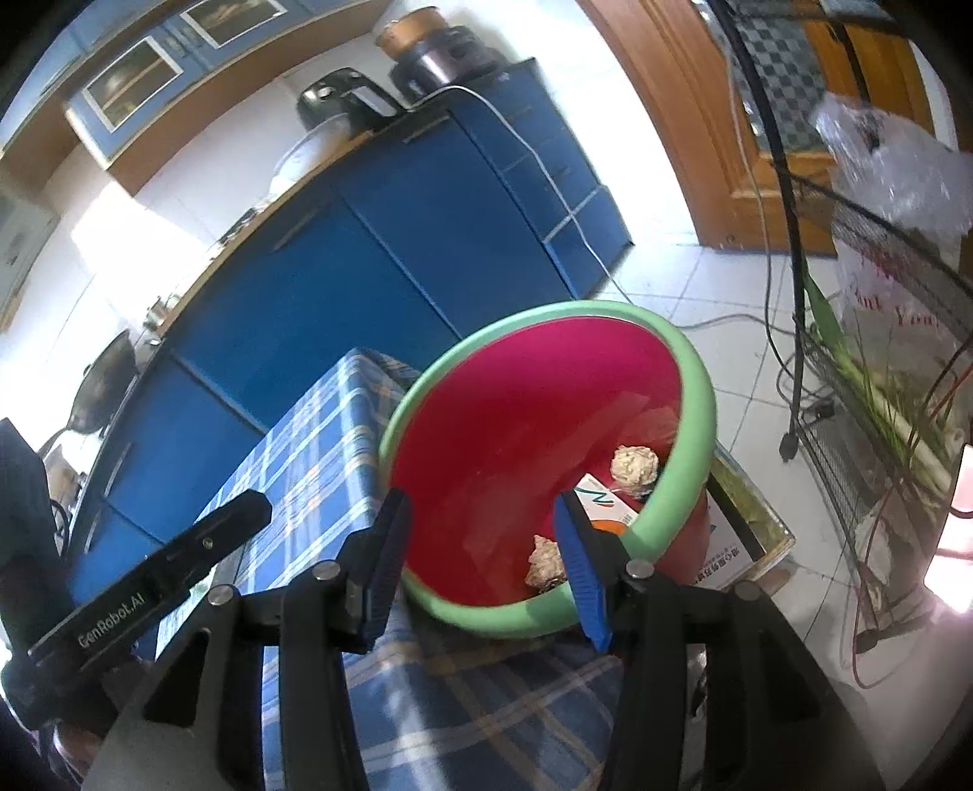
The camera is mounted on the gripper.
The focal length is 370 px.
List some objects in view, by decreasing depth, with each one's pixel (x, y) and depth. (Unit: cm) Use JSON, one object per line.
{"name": "blue cabinet", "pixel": [603, 227], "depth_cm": 112.0}
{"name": "blue cabinet", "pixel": [422, 188], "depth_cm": 75.1}
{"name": "blue cabinet", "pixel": [312, 285], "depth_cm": 67.5}
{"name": "crumpled paper ball", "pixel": [633, 468], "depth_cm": 36.4}
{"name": "green and red plastic basin", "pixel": [483, 445], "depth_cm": 36.0}

